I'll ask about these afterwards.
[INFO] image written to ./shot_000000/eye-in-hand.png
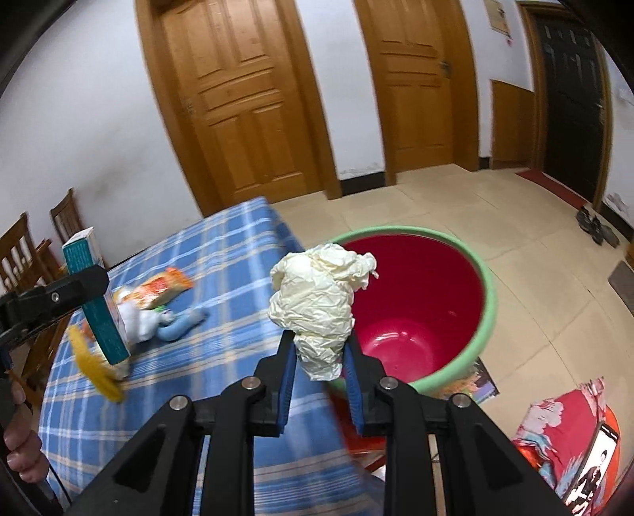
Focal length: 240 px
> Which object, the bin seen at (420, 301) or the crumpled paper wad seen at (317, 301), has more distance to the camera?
the bin
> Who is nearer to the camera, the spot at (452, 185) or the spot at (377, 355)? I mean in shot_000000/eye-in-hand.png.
the spot at (377, 355)
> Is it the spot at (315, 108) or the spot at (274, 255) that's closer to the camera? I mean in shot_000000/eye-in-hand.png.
the spot at (274, 255)
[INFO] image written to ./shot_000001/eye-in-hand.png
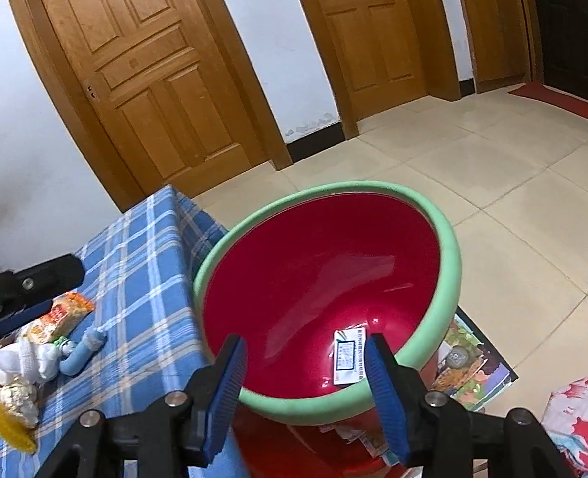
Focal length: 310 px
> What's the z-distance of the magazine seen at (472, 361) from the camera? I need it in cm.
approx. 36 cm
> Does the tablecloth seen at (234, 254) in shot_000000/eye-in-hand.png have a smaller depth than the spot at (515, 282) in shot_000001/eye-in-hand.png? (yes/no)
yes
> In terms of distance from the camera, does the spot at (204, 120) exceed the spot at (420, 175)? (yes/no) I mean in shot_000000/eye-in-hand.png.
no
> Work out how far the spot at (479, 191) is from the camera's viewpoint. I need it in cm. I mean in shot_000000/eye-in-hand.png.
approx. 143 cm
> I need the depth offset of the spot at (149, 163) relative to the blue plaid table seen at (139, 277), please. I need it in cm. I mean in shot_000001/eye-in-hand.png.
approx. 134 cm
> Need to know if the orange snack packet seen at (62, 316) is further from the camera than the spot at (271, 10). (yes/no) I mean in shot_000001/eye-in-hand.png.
no
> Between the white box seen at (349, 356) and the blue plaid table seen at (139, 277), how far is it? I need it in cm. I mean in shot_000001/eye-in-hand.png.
approx. 30 cm
